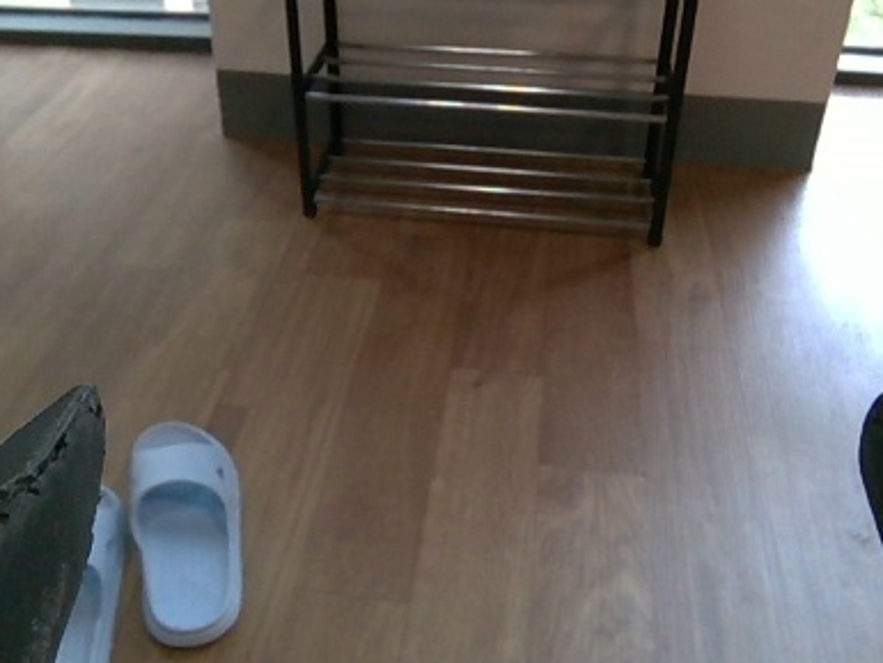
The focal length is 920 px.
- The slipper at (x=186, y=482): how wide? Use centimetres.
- 8.3cm
